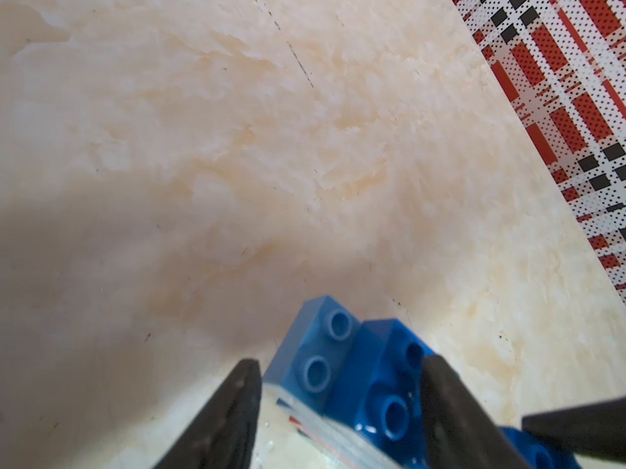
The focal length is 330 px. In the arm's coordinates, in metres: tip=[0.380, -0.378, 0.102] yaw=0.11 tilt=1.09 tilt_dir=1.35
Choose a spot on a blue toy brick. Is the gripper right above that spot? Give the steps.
Blue toy brick: pixel (322, 332)
Where the gripper would land: (318, 375)
Gap right in the picture ≈ 0.002 m
Gap up in the picture ≈ 0.012 m
Picture right, in the arm's axes = (cos(yaw), sin(yaw)) = (cos(0.11), sin(0.11)) = (0.994, 0.110)
Picture up, in the arm's axes = (-sin(yaw), cos(yaw)) = (-0.110, 0.994)
Move = gap right × picture right + gap up × picture up = 0.002 × (0.994, 0.110) + 0.012 × (-0.110, 0.994) = (0.001, 0.012) m
Target = tip + move = (0.380, -0.378) + (0.001, 0.012) = (0.381, -0.366) m
Distance to move = √(0.001² + 0.012²) = 0.012 m
Lined up (within 0.02 m)? 0.012 < 0.02, so yes
